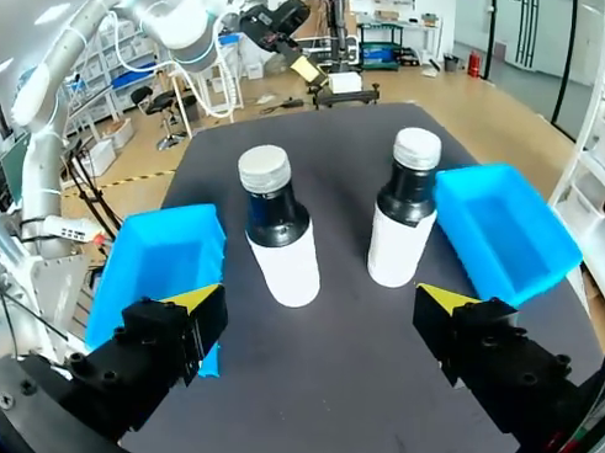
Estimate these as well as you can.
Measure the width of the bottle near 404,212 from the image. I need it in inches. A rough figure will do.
2 inches.
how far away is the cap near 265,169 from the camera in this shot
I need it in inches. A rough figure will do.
7 inches.
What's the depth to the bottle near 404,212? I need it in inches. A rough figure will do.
9 inches.
